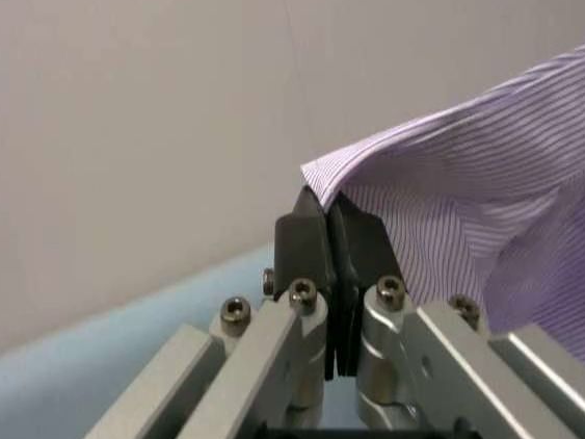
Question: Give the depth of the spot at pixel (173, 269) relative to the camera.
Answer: It's about 68.8 centimeters away.

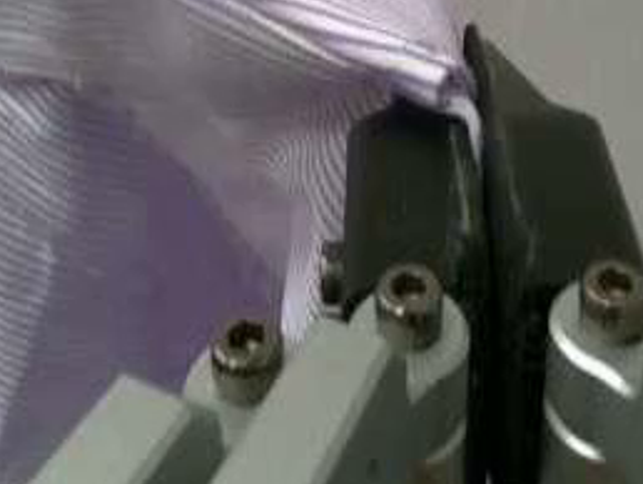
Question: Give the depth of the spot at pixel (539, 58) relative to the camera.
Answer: It's about 64.3 centimeters away.

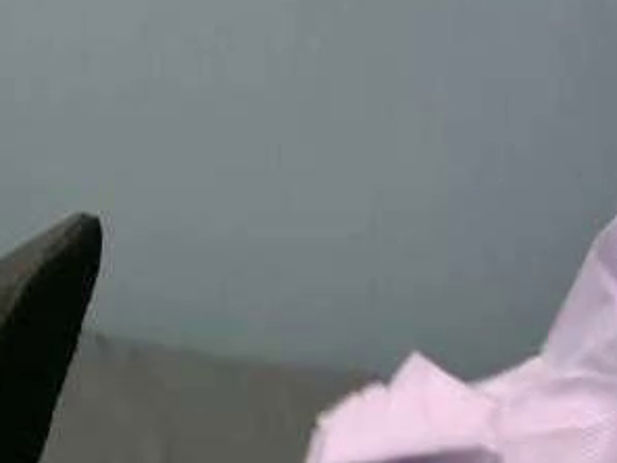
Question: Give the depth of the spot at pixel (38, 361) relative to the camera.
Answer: It's about 10.2 centimeters away.

